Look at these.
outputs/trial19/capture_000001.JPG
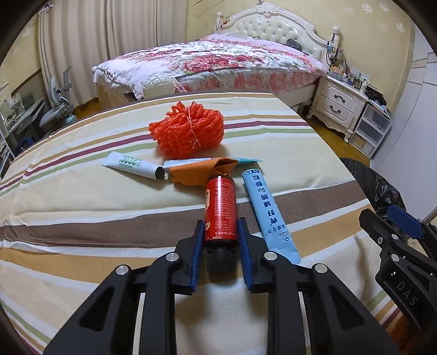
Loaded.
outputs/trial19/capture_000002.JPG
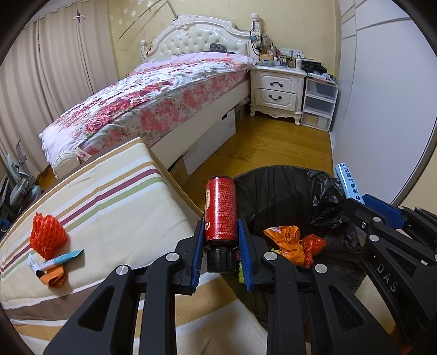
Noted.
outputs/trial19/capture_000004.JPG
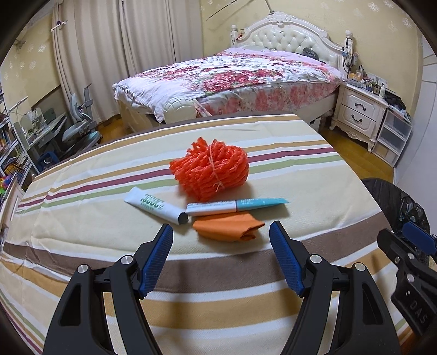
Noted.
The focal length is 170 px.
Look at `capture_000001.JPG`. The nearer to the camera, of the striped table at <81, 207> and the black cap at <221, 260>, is the black cap.
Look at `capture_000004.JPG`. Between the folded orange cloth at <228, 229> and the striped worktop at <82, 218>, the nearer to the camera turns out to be the folded orange cloth.
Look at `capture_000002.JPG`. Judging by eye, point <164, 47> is 172 cm from the camera.
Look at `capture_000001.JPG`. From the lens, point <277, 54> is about 98 cm away.
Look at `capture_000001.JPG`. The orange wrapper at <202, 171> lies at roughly 14 cm from the camera.
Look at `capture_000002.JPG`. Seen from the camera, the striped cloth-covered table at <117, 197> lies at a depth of 19 cm.
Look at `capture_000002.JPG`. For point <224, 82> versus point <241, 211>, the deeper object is point <224, 82>.
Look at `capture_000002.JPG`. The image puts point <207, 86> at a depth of 90 cm.
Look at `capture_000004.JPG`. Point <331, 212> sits 15 cm from the camera.
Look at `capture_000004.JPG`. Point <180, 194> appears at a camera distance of 18 cm.
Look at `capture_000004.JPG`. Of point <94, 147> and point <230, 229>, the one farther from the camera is point <94, 147>.
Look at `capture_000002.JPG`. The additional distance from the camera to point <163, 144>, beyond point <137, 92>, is 15 cm.
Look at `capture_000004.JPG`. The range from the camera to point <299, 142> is 23 cm.
